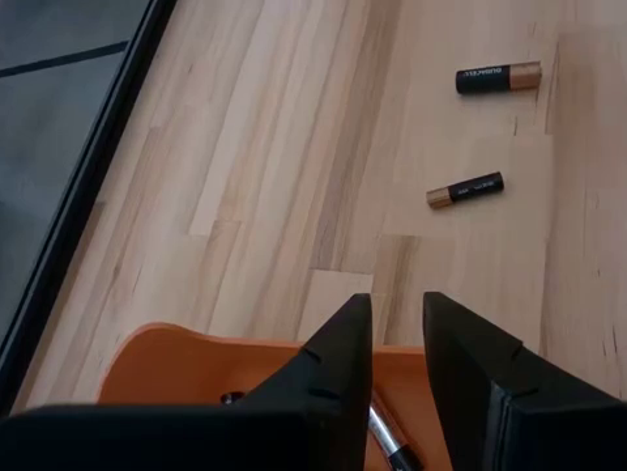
[request] Straight-line distance, the surface at (239, 329) to the surface at (406, 326) (centimetres)? No need to be exact. Spell it out.
[reply] Eleven centimetres.
[request] Straight-line distance, the surface at (357, 390) to the surface at (33, 102) (centimetres)? No need to be exact. Spell it out.
[reply] Three hundred eleven centimetres.
[request] Straight-line distance, the surface at (180, 293) to the surface at (391, 412) (centimetres)? No need to be exact. Spell it out.
[reply] Eighteen centimetres.
[request] Depth reading at the surface at (33, 102) (centimetres)? No need to be exact. Spell it out.
[reply] Two hundred sixty centimetres.
[request] Tell me how far into the scene the surface at (254, 219) sits, measured from the camera. I need it in centimetres. No need to be exact. Spell it out.
[reply] Thirty-one centimetres.
[request] Is the surface at (357, 390) less than 10 centimetres out from the lens? (yes/no)
[reply] Yes.
